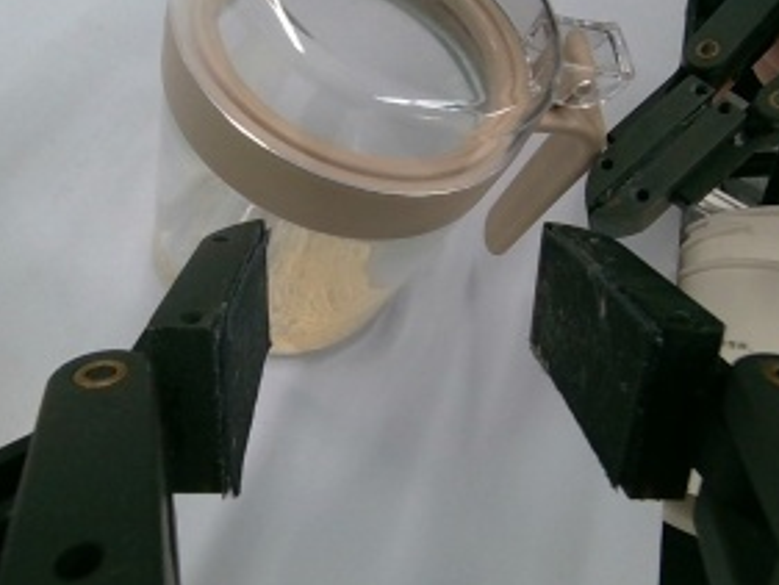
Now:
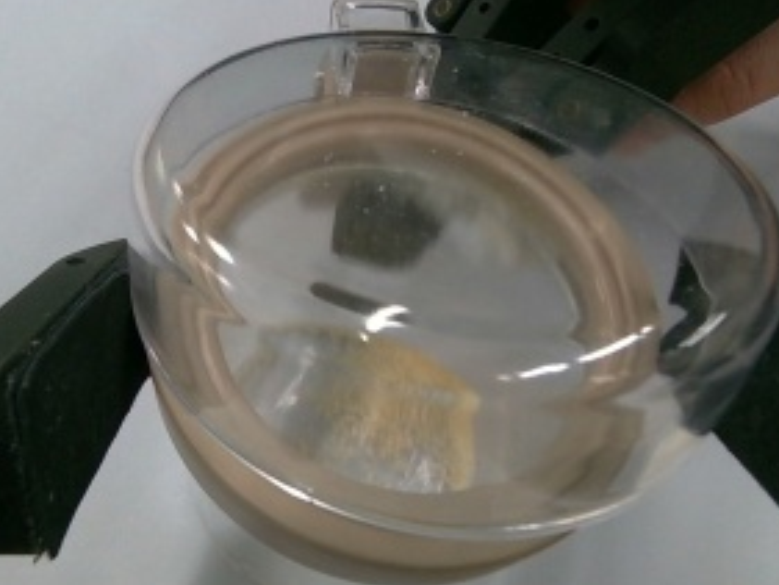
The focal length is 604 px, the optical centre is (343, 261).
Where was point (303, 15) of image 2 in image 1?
out of view
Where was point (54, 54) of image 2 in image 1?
out of view
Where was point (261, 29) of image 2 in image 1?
out of view
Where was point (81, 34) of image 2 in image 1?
out of view
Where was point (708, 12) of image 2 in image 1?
out of view
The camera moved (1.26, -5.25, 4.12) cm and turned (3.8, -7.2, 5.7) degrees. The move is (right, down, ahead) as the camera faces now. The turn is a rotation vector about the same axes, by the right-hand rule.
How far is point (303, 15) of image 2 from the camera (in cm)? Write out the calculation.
Match in image 1: out of view, so can't triangulate
Depth by eye ≈ 26.9 cm
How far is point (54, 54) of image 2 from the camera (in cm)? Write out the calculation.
Match in image 1: out of view, so can't triangulate
Depth by eye ≈ 23.5 cm
